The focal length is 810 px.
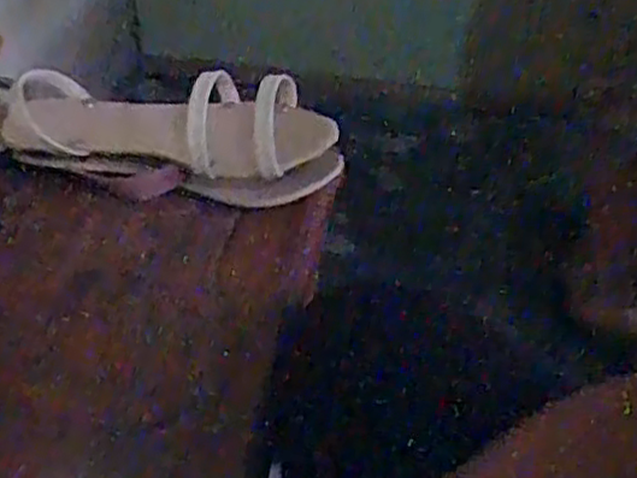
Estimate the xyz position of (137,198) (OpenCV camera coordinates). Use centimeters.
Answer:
(-12.3, -2.8, 55.6)

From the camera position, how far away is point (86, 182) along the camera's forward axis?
0.555 metres

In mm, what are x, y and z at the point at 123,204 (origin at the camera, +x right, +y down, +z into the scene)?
(-133, -24, 556)

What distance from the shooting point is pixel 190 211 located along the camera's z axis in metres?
0.553

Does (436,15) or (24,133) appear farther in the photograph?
(24,133)

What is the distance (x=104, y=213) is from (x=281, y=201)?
12.2 centimetres

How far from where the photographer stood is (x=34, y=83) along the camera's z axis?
56.2 centimetres

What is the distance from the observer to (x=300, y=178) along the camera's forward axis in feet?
1.790

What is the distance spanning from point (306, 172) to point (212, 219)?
0.235 feet

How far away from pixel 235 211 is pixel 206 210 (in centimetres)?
2.0

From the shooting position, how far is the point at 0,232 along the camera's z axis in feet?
1.760

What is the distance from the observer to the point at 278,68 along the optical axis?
0.542 m

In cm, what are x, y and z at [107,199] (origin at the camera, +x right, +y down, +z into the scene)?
(-14.4, -2.7, 55.6)

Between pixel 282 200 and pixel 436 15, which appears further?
pixel 282 200

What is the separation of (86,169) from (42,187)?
0.106 ft

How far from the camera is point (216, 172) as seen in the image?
54.1 centimetres

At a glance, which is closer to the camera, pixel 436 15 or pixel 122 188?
pixel 436 15

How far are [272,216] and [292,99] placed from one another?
0.275 ft

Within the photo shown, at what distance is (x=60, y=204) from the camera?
554mm

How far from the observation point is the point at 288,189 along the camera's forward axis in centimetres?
54.7

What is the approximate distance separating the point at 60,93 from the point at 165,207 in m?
0.113
